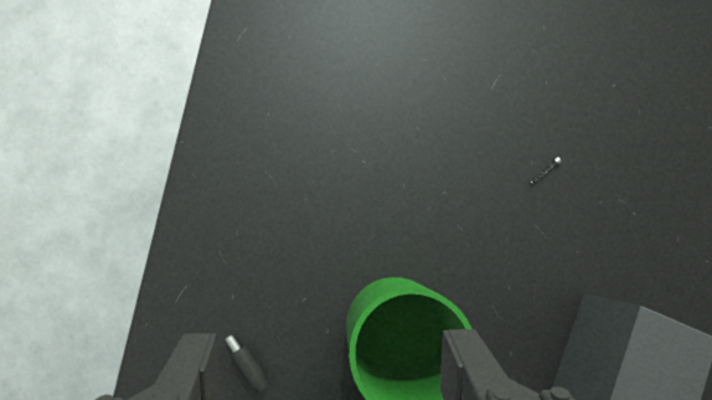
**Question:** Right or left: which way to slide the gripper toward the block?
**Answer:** Right

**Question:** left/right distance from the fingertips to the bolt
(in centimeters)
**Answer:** Right by 16 centimetres

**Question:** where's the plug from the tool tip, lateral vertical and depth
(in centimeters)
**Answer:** Left by 5 centimetres, down by 11 centimetres and forward by 15 centimetres

